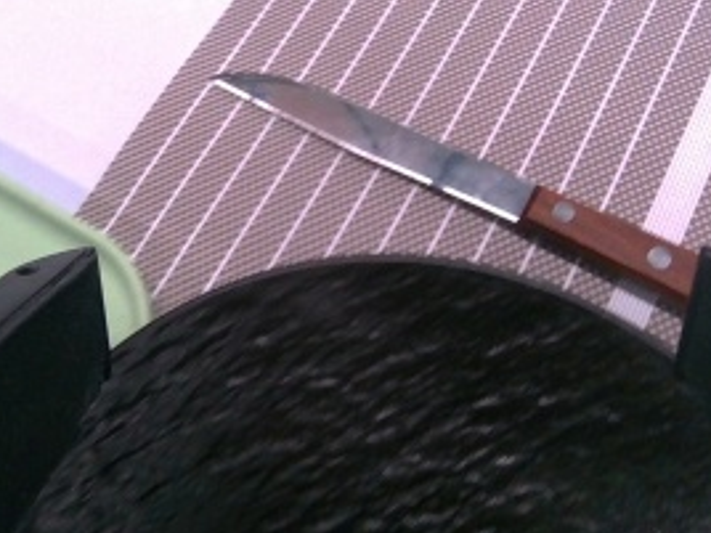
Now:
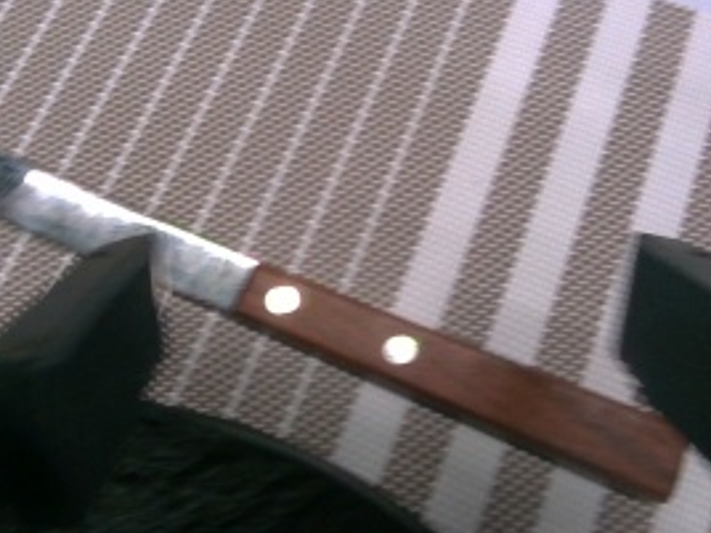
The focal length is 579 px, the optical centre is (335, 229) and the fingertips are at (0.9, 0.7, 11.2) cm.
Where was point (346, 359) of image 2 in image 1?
[613, 260]
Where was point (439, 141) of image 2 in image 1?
[676, 111]
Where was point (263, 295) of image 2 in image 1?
[548, 207]
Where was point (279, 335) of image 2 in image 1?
[558, 239]
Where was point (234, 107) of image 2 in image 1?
[507, 73]
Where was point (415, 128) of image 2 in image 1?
[655, 101]
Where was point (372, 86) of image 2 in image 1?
[620, 65]
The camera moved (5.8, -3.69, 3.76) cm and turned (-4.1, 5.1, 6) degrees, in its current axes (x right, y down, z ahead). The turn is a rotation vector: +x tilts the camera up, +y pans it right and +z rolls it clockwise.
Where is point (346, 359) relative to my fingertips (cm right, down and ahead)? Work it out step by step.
In image 1: (613, 260)
Lens distortion: small
With the camera's turn undone = (613, 260) rotated by (4.1, -5.1, -6) degrees = (552, 193)
Disparity in x = 552 - 346 = 206 px
Pixels from centre = 552 - 335 = 217 px
Depth = (focal length × move right - pixels from centre × move ahead) / disparity = (579 × 5.8 - 217 × 3.76) / 206 = (3358.2 - 815.92) / 206 = 2542.28 / 206 = 12.3 cm
Right of the camera = (x - centre x) × depth / focal length = (346 - 335) × 12.3 / 579 = 0.2 cm
Down from the camera = (y - centre y) × depth / focal length = (359 - 229) × 12.3 / 579 = 2.8 cm
From the fingertips = (right, down, depth) - fingertips = (0.2, 2.8, 12.3) - (0.9, 0.7, 11.2) = (-0.7, 2.1, 1.1) cm
Between the fingers? no
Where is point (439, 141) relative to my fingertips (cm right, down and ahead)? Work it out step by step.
In image 1: (676, 111)
Lens distortion: small
With the camera's turn undone = (676, 111) rotated by (4.1, -5.1, -6) degrees = (600, 42)
Disparity in x = 600 - 439 = 161 px
Pixels from centre = 600 - 335 = 265 px
Depth = (focal length × move right - pixels from centre × move ahead) / disparity = (579 × 5.8 - 265 × 3.76) / 161 = (3358.2 - 996.4) / 161 = 2361.8 / 161 = 14.7 cm
Right of the camera = (x - centre x) × depth / focal length = (439 - 335) × 14.7 / 579 = 2.6 cm
Down from the camera = (y - centre y) × depth / focal length = (141 - 229) × 14.7 / 579 = -2.2 cm
From the fingertips = (right, down, depth) - fingertips = (2.6, -2.2, 14.7) - (0.9, 0.7, 11.2) = (1.7, -2.9, 3.5) cm
Between the fingers? no
